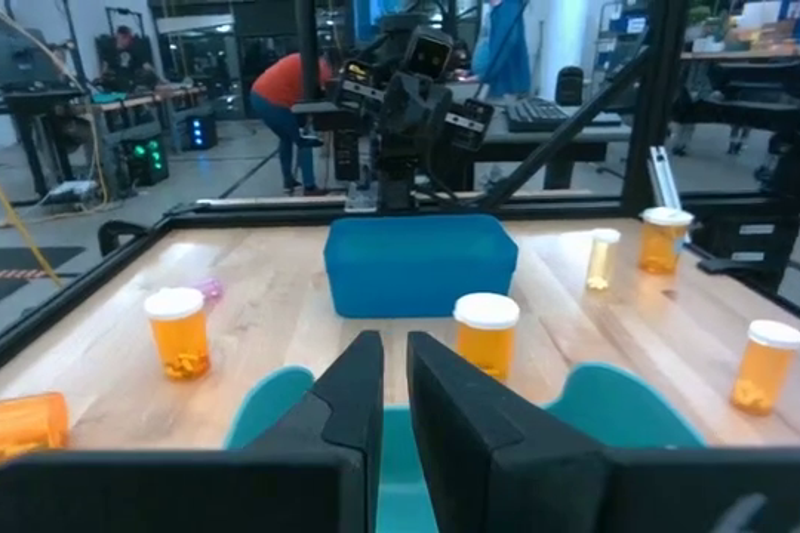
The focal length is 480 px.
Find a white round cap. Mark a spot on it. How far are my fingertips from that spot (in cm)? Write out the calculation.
Where the fingertips would meet: pixel (396, 354), depth ~ 11.0 cm
White round cap: pixel (485, 310), depth ~ 34.2 cm
Forward = object depth - fingertip depth = 34.2 - 11.0 = 23.2 cm
Right of the fingertips ~ 8.5 cm
Down from the fingertips ~ 0.9 cm
Distance = sqrt(forward**2 + right**2 + down**2) = sqrt(23.2**2 + 8.5**2 + 0.9**2) = 24.7 cm
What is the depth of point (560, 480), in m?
0.04
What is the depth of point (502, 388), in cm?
7.6
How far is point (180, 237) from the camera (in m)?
0.73
